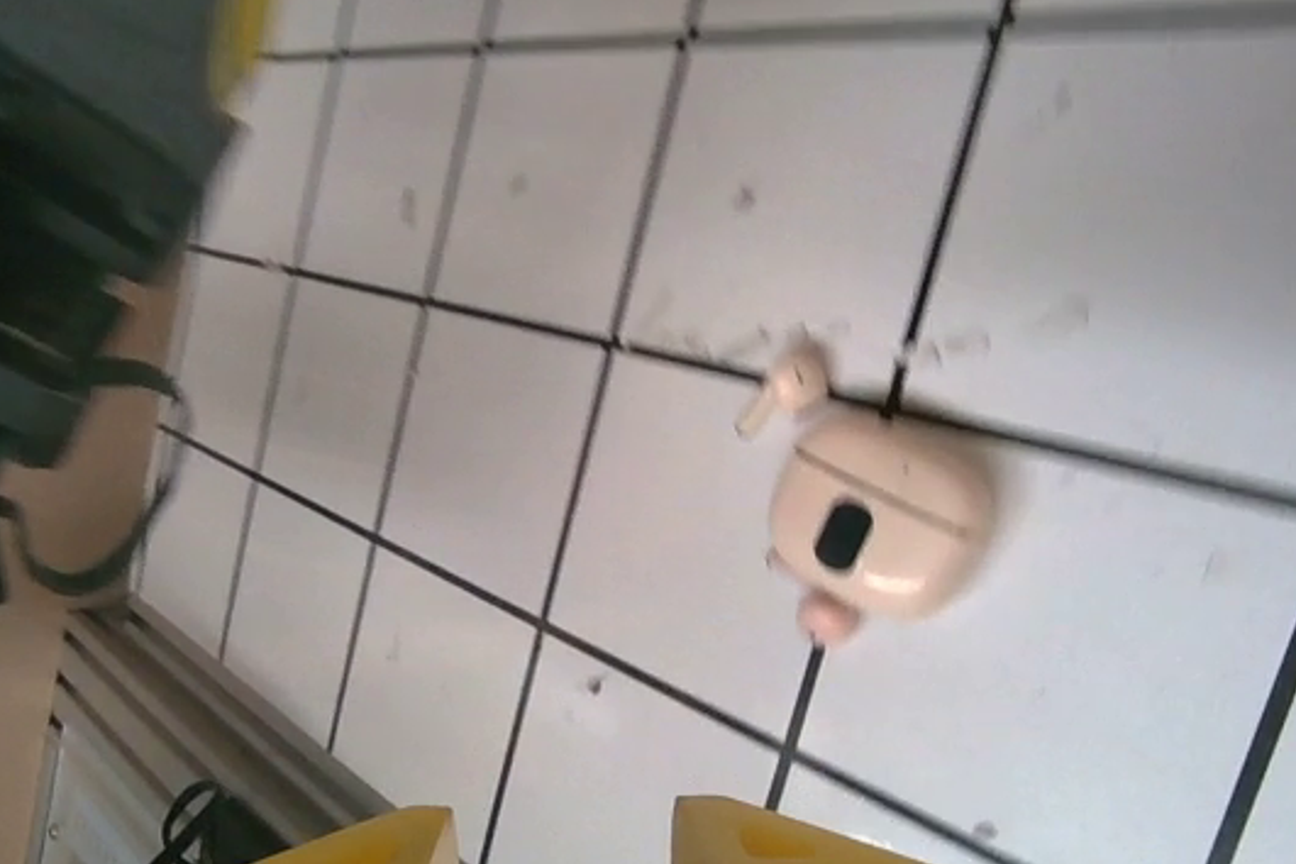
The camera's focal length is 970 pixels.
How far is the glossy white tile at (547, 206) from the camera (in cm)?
33.9
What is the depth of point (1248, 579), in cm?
20.4
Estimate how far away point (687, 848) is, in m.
0.085
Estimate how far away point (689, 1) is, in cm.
31.0
